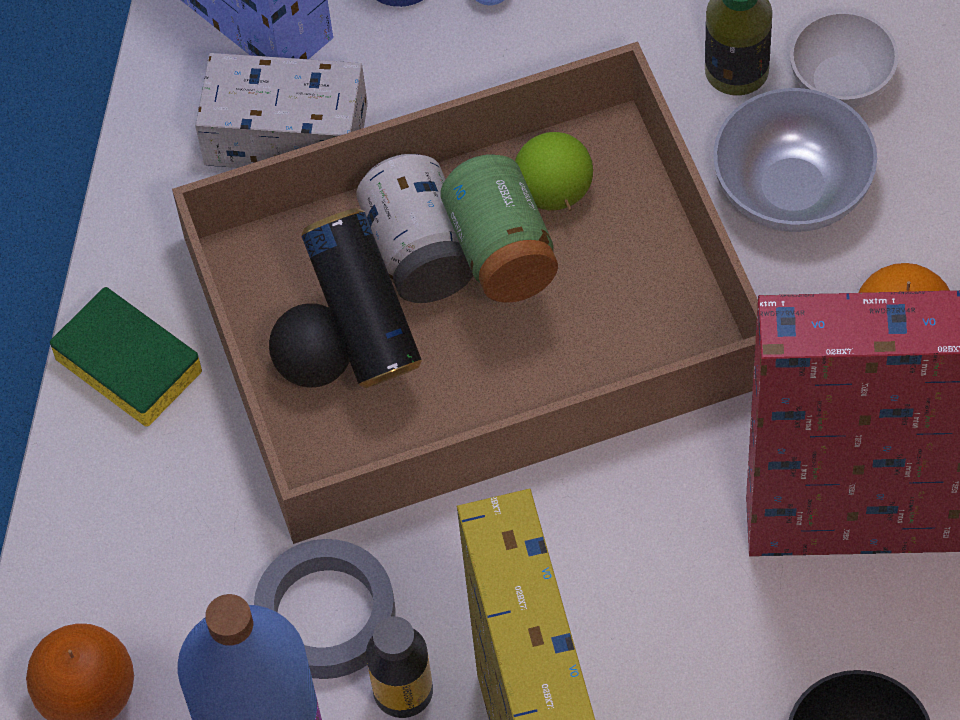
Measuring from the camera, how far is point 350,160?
8.188 feet

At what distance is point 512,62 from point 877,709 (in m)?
0.661

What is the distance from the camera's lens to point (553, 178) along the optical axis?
246.2 centimetres

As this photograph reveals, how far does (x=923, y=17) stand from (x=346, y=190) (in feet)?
1.686

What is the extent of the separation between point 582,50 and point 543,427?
1.303 feet

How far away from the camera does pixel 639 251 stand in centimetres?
249.0

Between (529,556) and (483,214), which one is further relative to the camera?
(483,214)

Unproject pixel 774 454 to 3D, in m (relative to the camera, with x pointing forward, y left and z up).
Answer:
(2.205, -0.213, -0.068)

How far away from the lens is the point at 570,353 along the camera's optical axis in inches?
96.28

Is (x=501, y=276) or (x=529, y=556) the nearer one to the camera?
(x=529, y=556)

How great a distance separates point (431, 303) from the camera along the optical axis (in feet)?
8.119

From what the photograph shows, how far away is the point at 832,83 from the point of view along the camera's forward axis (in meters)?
2.561

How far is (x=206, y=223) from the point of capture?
98.48 inches

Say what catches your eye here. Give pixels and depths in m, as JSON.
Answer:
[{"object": "can", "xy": [361, 297], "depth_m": 2.366}]

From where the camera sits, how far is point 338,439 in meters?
2.417

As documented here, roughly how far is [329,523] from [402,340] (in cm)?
15.3

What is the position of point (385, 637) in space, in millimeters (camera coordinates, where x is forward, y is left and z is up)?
(2224, 69, -202)

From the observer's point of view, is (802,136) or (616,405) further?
(802,136)
